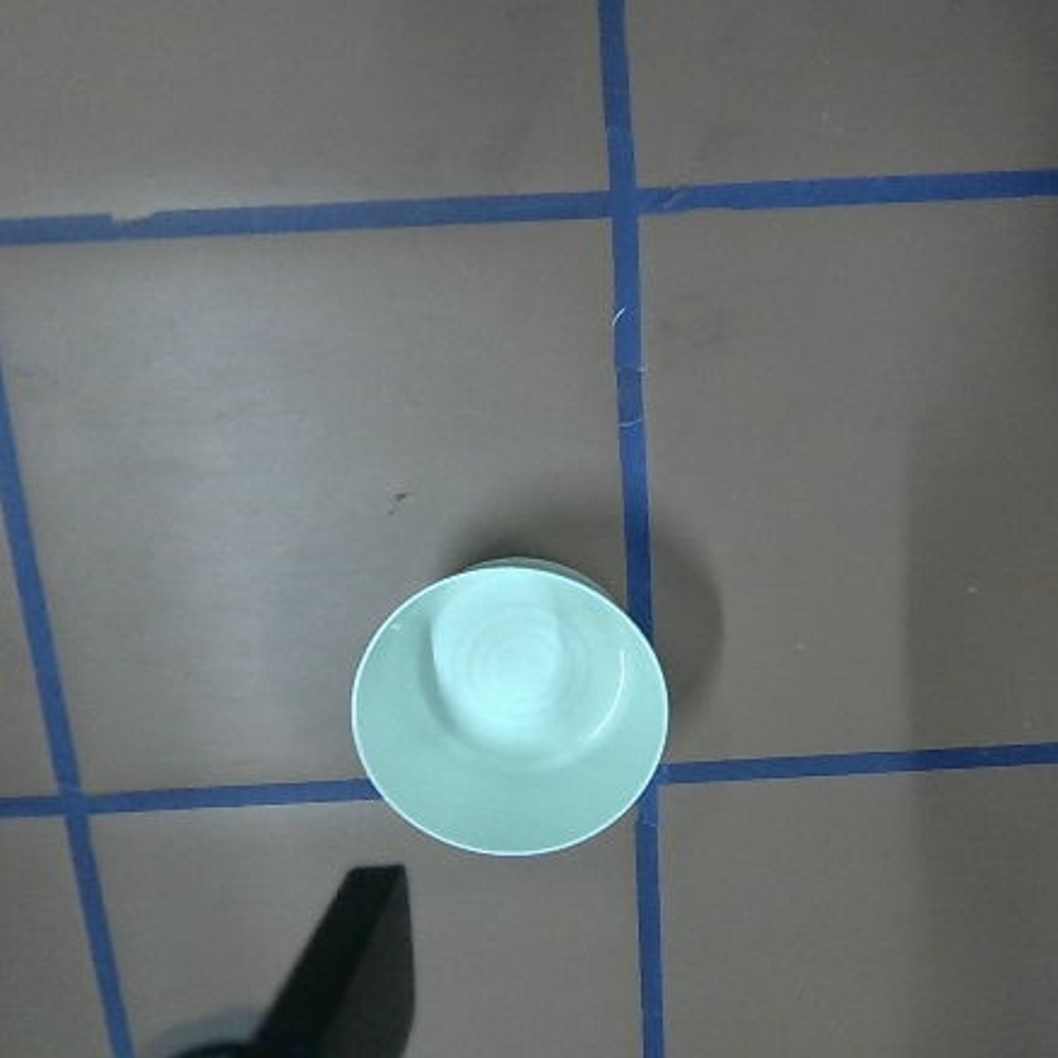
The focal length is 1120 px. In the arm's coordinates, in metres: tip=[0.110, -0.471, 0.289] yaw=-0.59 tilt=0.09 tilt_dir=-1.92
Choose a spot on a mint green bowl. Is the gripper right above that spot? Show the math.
Mint green bowl: pixel (507, 697)
Where the gripper would land: (675, 481)
Offset right in the image ≈ -0.071 m
Offset up in the image ≈ -0.091 m
Image right, in the arm's axes = (cos(yaw), sin(yaw)) = (cos(-0.59), sin(-0.59)) = (0.831, -0.556)
Image up, in the arm's axes = (-sin(yaw), cos(yaw)) = (0.556, 0.831)
Move = offset right * image right + offset up * image up = -0.071 * (0.831, -0.556) + (-0.091) * (0.556, 0.831) = (-0.110, -0.036) m
Goal = tip + move = (0.110, -0.471) + (-0.110, -0.036) = (0.000, -0.507) m
Distance to move = sqrt((-0.110)^2 + (-0.036)^2) = 0.116 m
Lined up (within 0.02 m)? 0.116 >= 0.02, so no
